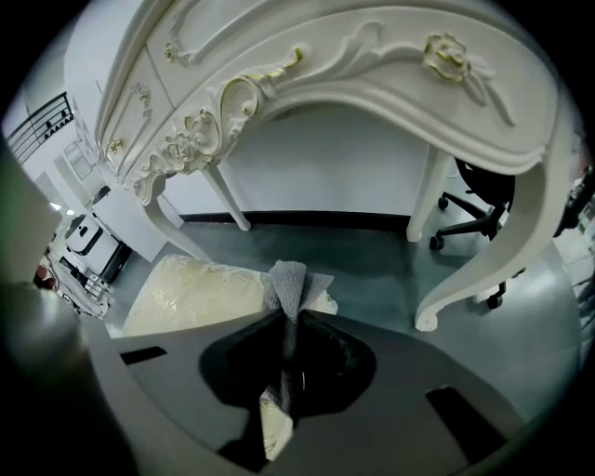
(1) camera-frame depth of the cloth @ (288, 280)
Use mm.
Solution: 109 millimeters.
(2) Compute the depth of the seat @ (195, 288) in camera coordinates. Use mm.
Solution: Looks like 153 millimeters.
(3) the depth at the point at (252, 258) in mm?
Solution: Close to 765 millimeters.
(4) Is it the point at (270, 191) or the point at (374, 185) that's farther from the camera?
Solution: The more distant is the point at (270, 191).
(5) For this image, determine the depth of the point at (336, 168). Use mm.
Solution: Around 511 millimeters.
